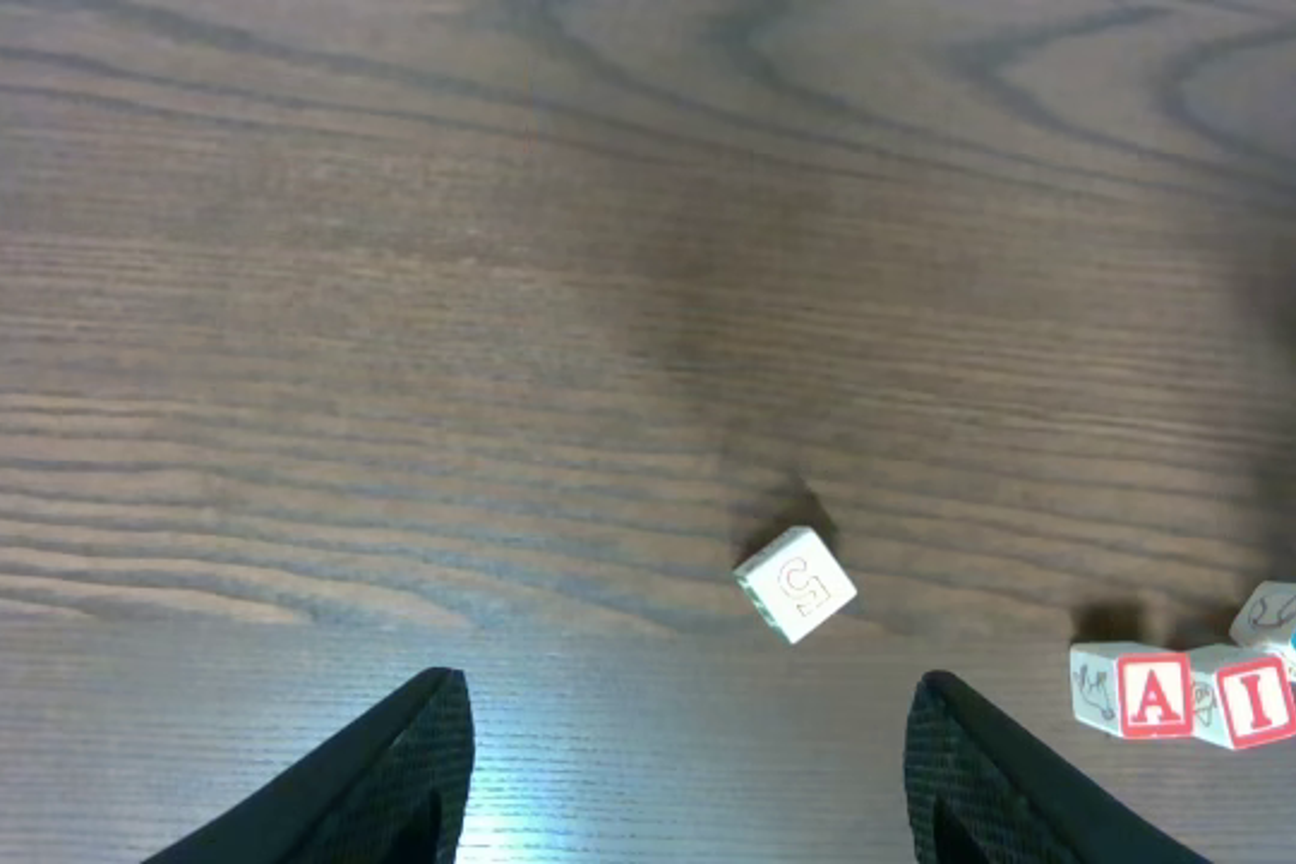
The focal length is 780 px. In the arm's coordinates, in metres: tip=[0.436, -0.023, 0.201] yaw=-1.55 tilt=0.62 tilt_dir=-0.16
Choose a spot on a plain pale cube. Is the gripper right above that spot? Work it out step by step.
Plain pale cube: at (795, 584)
Spot straight below the gripper: (610, 600)
Offset right in the picture: about 0.064 m
Offset up in the picture: about 0.008 m
Picture right, in the arm's axes = (cos(yaw), sin(yaw)) = (cos(-1.55), sin(-1.55)) = (0.021, -1.000)
Picture up, in the arm's axes = (-sin(yaw), cos(yaw)) = (1.000, 0.021)
Move = offset right * picture right + offset up * picture up = 0.064 * (0.021, -1.000) + 0.008 * (1.000, 0.021) = (0.009, -0.064) m
Target = tip + move = (0.436, -0.023) + (0.009, -0.064) = (0.445, -0.087) m
Length of the move = sqrt(0.009^2 + (-0.064)^2) = 0.065 m
Lined up (within 0.02 m)? 0.065 >= 0.02, so no
